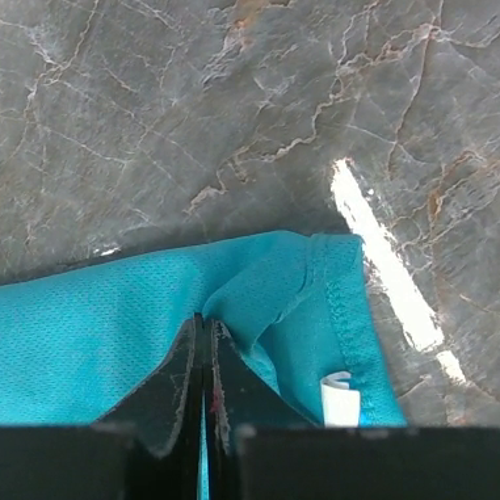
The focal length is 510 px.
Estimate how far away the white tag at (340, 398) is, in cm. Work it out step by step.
Real size ≈ 1.3 cm
Endpoints: (322, 398), (360, 398)
Size in pixels = 360 − 322 = 38 px
Depth = focal length × real size / size in pixels = 510 × 1.3 / 38 = 17.4 cm
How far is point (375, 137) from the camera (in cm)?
16.4
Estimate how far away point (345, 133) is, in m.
0.165
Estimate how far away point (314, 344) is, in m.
0.173
